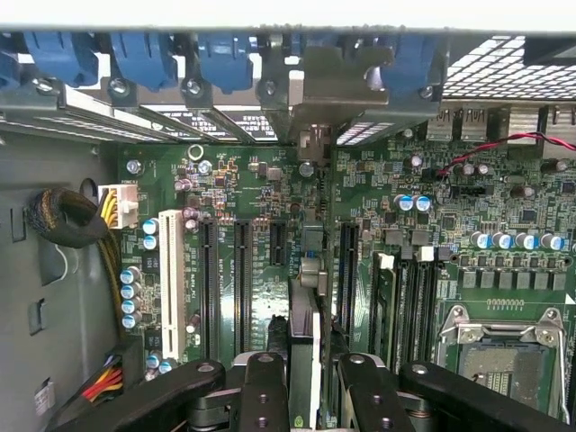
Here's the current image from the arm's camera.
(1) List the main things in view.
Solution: Circuit board, expansion slots, processor socket, capacitors, cables, blue clips, metal case, black gripper
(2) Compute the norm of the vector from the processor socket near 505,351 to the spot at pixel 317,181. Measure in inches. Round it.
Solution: Roughly 6 in.
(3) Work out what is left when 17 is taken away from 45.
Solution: Taking 17 away from 45 leaves 28.
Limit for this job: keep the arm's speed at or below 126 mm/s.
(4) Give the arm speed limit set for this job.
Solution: 126 mm/s
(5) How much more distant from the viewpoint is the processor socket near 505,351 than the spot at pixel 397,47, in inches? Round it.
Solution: Approximately 5 in.
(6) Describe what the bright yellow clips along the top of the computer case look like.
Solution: The clips along the top of the case are blue, not yellow.
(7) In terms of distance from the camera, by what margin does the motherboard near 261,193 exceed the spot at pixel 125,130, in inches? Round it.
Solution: by 2 in
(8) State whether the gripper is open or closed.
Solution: Partly open
